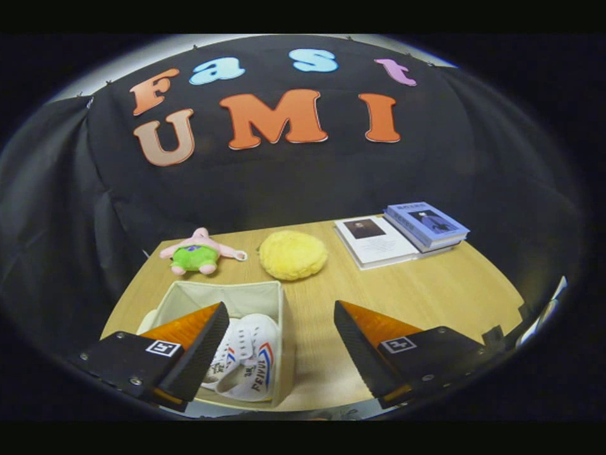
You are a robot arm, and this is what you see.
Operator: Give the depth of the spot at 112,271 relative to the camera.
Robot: About 67.3 cm.
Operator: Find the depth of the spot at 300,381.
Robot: About 25.6 cm.
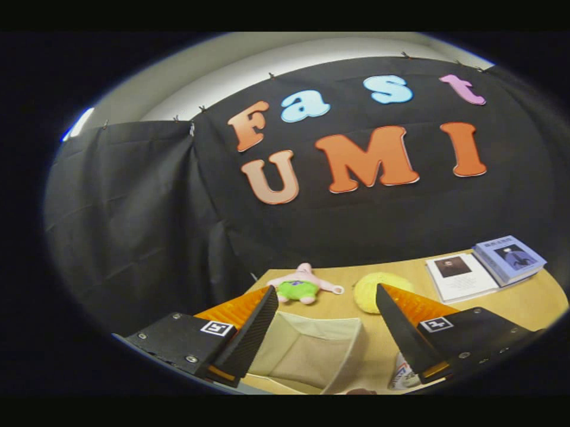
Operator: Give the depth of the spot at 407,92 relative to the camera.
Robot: About 50.4 cm.
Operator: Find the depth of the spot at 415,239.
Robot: About 68.6 cm.
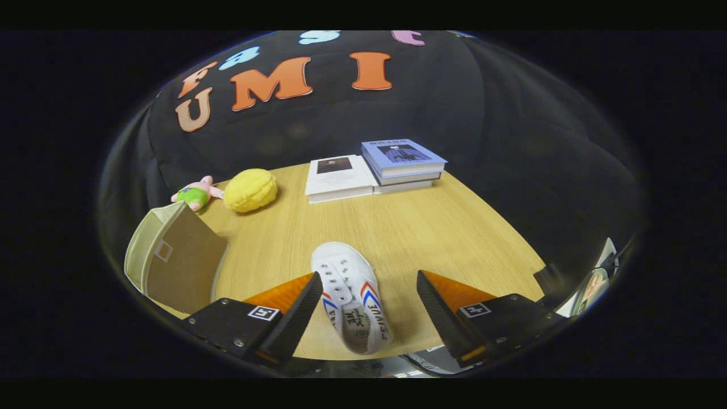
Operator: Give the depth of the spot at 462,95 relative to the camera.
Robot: About 61.5 cm.
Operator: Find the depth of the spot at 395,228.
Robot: About 36.5 cm.
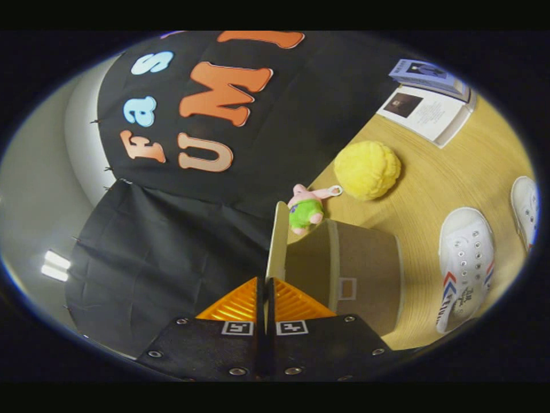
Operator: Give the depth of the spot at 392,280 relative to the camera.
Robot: About 22.0 cm.
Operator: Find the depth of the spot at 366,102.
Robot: About 54.9 cm.
